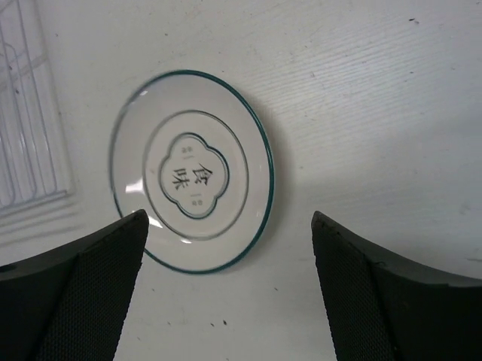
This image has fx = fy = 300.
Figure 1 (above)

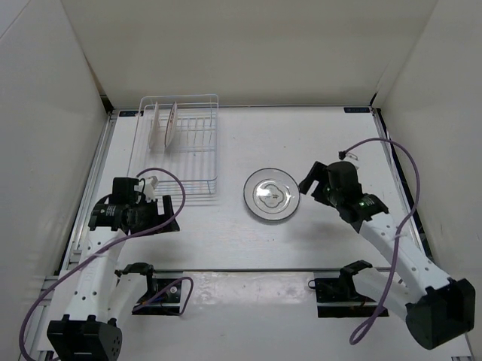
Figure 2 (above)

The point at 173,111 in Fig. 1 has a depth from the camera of 30.1 centimetres.
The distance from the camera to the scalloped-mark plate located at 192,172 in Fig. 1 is 30.1 centimetres.
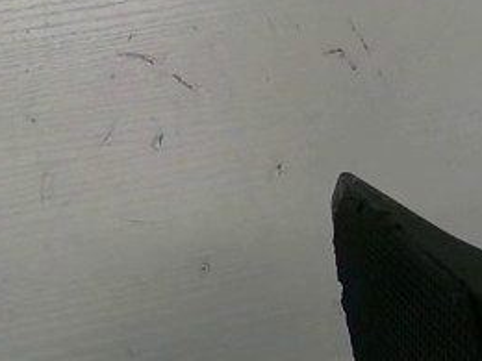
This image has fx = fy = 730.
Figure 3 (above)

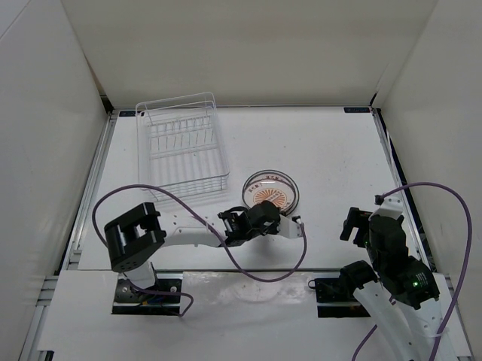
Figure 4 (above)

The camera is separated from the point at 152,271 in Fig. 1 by 34.6 centimetres.
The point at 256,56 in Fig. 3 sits 30.7 centimetres from the camera.
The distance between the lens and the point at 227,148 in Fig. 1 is 27.6 centimetres.
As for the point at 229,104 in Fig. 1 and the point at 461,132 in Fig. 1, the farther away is the point at 229,104 in Fig. 1.
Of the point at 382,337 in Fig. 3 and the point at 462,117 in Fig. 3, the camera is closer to the point at 382,337 in Fig. 3.
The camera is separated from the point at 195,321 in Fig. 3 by 30.1 centimetres.
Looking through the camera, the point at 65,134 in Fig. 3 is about 30.0 centimetres away.
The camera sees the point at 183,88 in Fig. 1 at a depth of 28.8 centimetres.
